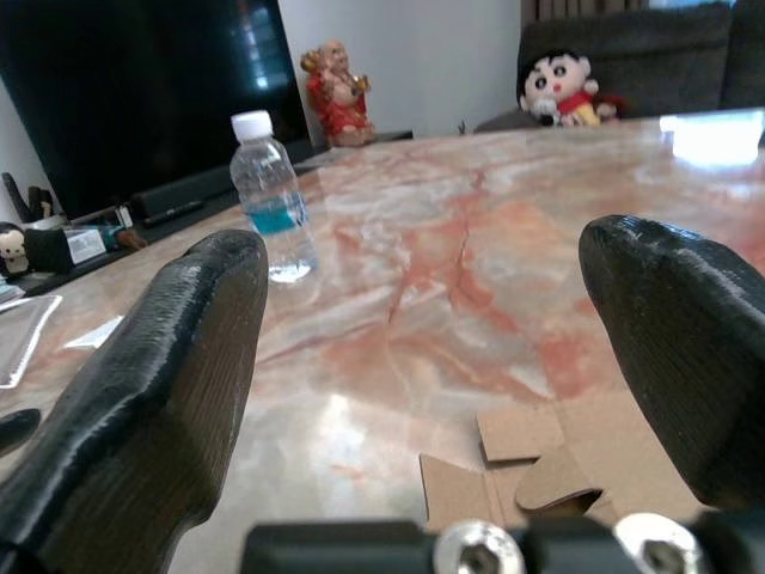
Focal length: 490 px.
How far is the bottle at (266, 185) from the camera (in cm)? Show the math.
True size ≈ 14.0 cm
Opposite edges: (240, 115), (301, 278)
Size in pixels = √((301 − 240)² + (278 − 115)²) = 174 px
Distance from the camera = focal length × true size ÷ size in pixels = 490 × 14.0 ÷ 174 = 39.4 cm
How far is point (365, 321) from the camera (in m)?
0.333
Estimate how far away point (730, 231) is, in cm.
35.7
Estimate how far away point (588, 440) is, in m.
0.191
